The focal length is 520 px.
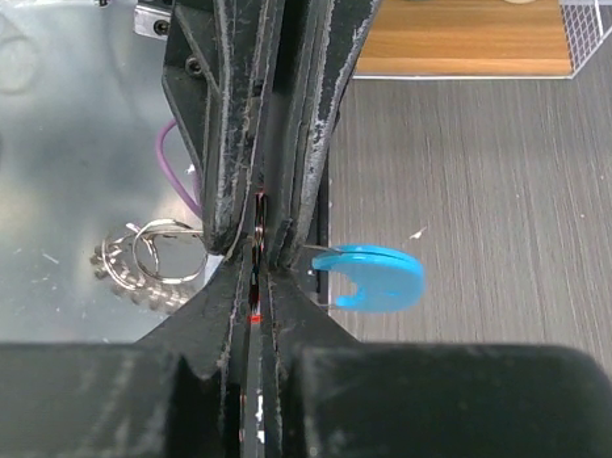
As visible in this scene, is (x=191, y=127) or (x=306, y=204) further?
(x=191, y=127)

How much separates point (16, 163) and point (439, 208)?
516mm

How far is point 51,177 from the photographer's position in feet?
1.98

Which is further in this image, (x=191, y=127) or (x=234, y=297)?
(x=191, y=127)

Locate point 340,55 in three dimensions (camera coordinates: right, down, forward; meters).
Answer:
(0.008, -0.042, 0.124)

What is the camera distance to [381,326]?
0.57 meters

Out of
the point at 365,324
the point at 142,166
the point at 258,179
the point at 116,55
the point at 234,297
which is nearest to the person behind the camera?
the point at 234,297

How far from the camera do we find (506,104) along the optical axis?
2.102 ft

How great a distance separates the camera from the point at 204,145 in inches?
5.79

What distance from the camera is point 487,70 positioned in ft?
2.12

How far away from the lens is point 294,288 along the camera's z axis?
110 millimetres

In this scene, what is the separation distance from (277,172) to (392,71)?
0.56m

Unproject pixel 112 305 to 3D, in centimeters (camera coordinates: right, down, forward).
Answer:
(-21.7, 8.5, 56.4)

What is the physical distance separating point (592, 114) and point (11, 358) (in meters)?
0.72

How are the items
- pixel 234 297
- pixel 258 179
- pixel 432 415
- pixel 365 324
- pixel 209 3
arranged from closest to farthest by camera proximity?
pixel 432 415, pixel 234 297, pixel 258 179, pixel 209 3, pixel 365 324

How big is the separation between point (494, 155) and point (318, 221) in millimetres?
224

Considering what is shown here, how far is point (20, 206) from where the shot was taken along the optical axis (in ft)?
1.95

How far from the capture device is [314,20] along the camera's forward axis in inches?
4.81

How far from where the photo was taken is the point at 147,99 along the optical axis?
0.64m

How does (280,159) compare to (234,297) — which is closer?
(234,297)

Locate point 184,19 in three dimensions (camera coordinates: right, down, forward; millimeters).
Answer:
(-37, -65, 152)

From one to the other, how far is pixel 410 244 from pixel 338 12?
19.11 inches

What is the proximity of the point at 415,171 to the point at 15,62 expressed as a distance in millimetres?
544
